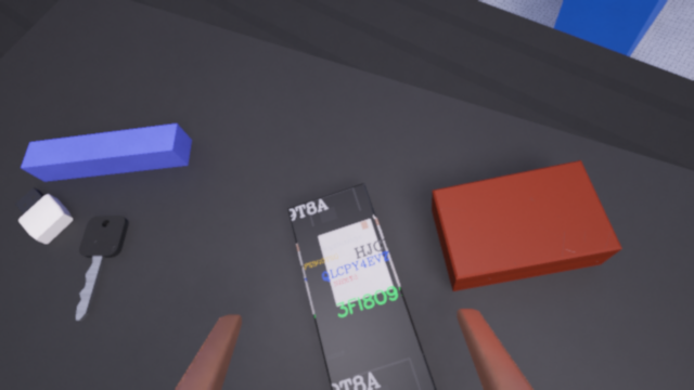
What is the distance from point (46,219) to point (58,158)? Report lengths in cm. 3.1
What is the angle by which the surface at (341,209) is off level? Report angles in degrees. 0
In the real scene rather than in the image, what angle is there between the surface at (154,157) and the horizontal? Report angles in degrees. 88
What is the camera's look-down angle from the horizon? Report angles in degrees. 63
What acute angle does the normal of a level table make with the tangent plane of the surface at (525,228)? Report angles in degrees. 90
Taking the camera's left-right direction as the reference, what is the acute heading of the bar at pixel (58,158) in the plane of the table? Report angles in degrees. 2
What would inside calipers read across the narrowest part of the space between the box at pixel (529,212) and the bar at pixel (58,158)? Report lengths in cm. 12.6
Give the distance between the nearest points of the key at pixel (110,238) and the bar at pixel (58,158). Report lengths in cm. 2.6
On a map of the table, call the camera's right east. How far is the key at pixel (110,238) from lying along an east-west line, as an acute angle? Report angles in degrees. 88
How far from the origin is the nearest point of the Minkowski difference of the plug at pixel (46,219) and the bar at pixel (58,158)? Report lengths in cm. 0.7
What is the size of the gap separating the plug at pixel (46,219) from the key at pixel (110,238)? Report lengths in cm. 1.2
